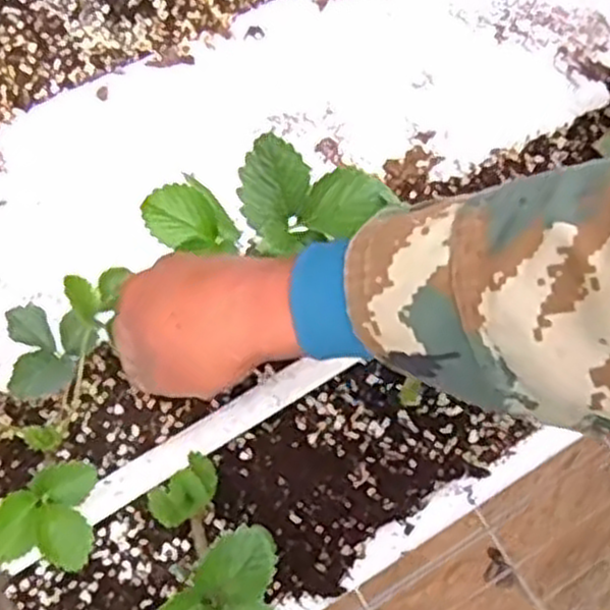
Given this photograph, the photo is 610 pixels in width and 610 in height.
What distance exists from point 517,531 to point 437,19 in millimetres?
440

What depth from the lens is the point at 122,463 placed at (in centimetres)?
49.8

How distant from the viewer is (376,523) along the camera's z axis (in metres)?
0.475

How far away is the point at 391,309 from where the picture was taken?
35.2cm

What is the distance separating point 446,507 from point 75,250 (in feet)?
1.053

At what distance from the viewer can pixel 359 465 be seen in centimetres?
49.4

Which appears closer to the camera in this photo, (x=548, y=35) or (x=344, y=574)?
(x=344, y=574)

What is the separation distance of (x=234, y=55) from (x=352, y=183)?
30.7 centimetres

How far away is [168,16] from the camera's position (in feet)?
2.294

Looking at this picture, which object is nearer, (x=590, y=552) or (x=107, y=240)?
(x=107, y=240)

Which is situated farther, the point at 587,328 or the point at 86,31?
the point at 86,31

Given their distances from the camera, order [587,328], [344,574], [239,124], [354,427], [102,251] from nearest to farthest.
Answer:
1. [587,328]
2. [344,574]
3. [354,427]
4. [102,251]
5. [239,124]

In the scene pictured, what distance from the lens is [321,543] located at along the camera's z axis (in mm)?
465

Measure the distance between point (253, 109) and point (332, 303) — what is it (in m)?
0.326

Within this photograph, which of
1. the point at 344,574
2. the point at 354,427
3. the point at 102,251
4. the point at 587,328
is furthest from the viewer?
the point at 102,251

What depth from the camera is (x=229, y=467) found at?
0.489 meters

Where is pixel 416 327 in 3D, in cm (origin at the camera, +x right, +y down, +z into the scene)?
(4.8, 1.0, 35.1)

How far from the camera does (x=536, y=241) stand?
325 millimetres

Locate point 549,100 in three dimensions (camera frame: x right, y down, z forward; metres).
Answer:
(0.198, -0.166, 0.672)

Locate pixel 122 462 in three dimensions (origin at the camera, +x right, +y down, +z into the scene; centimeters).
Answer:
(-11.4, 9.8, 49.9)

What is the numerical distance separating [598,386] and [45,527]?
0.284m

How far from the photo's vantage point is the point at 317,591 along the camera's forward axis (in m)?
0.448

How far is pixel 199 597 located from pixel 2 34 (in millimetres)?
486
